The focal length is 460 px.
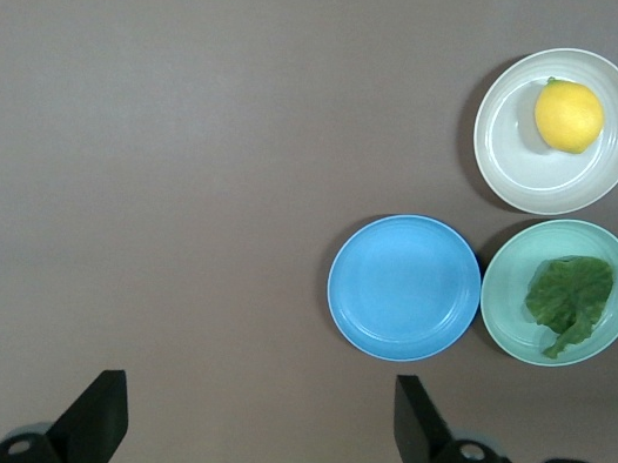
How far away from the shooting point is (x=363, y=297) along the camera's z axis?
616mm

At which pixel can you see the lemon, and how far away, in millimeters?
(570,115), 514 millimeters

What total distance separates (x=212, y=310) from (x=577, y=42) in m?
0.575

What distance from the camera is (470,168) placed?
58.8 cm

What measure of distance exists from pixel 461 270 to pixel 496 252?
55 mm

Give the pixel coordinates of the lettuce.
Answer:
(571, 297)

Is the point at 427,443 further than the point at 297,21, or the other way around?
the point at 297,21

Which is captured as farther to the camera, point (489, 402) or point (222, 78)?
point (489, 402)

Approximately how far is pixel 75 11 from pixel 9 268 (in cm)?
35.7

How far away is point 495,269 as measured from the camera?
60.0 centimetres

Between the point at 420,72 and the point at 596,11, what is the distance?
0.218 meters

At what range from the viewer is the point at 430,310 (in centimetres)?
61.9

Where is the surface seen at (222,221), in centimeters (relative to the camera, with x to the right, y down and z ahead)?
(-11.5, -1.3, 60.2)

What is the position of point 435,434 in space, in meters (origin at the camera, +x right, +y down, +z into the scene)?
(0.032, 0.051, 0.117)

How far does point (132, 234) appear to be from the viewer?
606 mm

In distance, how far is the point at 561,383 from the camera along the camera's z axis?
0.642 meters

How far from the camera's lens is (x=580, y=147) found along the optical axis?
20.81 inches

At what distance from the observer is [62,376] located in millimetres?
645

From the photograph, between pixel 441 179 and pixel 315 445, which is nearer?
pixel 441 179
